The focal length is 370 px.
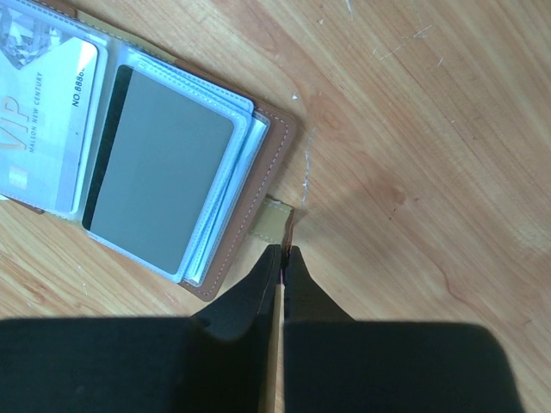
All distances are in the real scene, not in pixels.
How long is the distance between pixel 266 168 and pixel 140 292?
11.3 cm

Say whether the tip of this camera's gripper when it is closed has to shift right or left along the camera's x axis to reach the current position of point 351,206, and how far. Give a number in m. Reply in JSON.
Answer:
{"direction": "right", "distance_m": 0.032}

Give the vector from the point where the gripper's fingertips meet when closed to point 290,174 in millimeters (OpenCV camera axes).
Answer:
(4, -34, 23)

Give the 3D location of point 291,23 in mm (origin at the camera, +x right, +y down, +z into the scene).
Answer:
(7, -72, 146)

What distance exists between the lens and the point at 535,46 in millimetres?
132

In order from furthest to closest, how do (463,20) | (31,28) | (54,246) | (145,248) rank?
(54,246), (145,248), (31,28), (463,20)

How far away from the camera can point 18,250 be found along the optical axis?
22.4 centimetres

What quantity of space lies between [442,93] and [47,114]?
0.17 metres

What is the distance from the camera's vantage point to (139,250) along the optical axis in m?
0.19

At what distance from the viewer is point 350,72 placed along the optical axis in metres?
0.15

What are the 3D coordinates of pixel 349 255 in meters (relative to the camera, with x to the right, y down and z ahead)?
(0.037, 0.024, 0.183)

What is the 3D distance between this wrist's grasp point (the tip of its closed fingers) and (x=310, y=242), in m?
0.04

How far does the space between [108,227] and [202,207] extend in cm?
5.1

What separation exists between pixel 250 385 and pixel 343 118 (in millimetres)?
124

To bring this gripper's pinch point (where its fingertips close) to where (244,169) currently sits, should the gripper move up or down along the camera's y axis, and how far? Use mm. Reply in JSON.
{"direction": "up", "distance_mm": 35}

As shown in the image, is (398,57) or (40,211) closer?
(398,57)

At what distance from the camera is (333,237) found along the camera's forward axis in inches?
7.13

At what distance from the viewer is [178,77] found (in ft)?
0.50

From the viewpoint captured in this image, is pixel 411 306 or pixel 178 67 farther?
pixel 411 306

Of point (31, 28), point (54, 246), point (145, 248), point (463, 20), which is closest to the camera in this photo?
point (463, 20)

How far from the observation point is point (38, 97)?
166 millimetres

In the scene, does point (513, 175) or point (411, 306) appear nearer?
point (513, 175)

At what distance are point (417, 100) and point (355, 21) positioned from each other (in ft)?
0.13

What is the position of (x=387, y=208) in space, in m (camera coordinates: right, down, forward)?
(0.052, 0.001, 0.170)

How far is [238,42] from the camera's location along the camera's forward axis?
152 millimetres

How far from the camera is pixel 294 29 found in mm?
146

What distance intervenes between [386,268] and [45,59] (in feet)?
0.58
